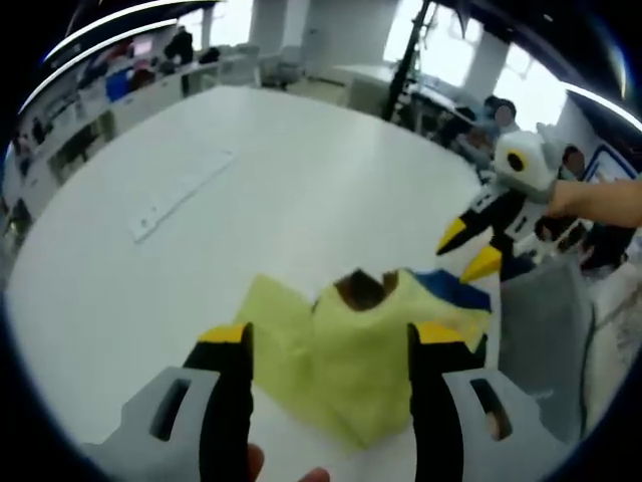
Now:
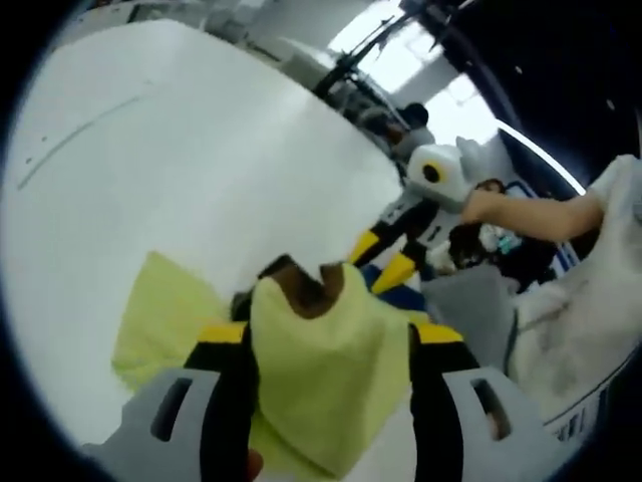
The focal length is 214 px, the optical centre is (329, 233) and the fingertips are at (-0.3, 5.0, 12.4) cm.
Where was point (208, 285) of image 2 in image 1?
[300, 295]
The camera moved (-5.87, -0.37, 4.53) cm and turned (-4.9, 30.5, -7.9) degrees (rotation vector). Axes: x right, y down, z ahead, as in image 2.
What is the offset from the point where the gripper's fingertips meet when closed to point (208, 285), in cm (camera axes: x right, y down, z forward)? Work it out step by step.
Same point in image 1: (300, 295)
Lens distortion: too large to triangulate
Depth by eye ≈ 13.9 cm
Right of the camera ≈ -9.1 cm
Down from the camera ≈ 3.9 cm
From the fingertips = (right, down, depth) - fingertips = (-9.1, 3.9, 13.9) - (-0.3, 5.0, 12.4) = (-8.8, -1.1, 1.5) cm
Is that point where the fingertips would close? no
